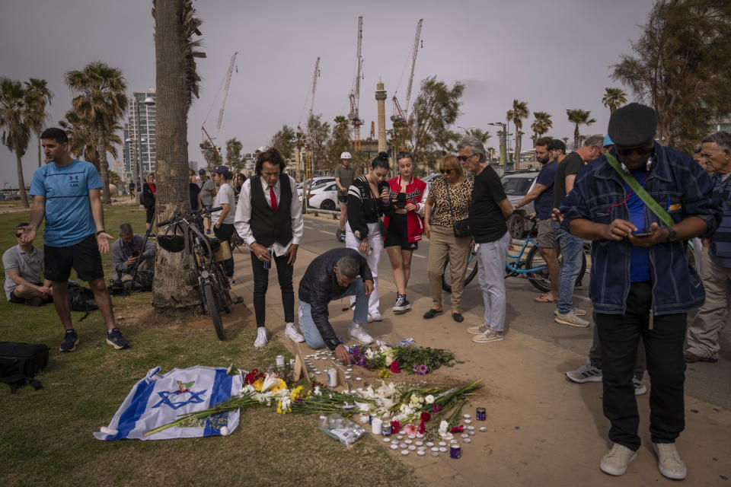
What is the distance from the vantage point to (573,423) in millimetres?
3396

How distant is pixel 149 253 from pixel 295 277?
2586 millimetres

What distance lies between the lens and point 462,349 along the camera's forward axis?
16.2ft

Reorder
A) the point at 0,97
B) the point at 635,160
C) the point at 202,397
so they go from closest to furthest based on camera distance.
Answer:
the point at 635,160
the point at 202,397
the point at 0,97

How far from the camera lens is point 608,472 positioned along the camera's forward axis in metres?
2.77

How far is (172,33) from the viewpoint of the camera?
20.1 feet

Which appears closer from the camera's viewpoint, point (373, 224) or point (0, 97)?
point (373, 224)

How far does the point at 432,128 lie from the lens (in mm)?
35594

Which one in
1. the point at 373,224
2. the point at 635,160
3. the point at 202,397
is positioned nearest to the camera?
the point at 635,160

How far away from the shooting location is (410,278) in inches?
341

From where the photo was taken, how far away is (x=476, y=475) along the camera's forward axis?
2826mm

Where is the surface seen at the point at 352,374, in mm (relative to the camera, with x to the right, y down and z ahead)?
(-120, 1188, 4359)

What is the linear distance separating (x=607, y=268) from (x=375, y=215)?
3312 millimetres

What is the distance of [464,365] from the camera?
4.49 metres

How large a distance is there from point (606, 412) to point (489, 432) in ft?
2.56

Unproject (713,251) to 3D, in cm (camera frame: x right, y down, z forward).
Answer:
(306, 7, 425)

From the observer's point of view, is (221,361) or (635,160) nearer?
(635,160)

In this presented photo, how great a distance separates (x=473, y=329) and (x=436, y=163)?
4188cm

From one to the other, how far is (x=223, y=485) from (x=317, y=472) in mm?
542

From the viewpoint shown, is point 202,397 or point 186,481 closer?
point 186,481

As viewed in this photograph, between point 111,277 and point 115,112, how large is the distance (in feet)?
122

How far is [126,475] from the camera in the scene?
2.92 meters

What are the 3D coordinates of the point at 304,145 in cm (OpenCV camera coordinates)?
(-508, -811, 3997)
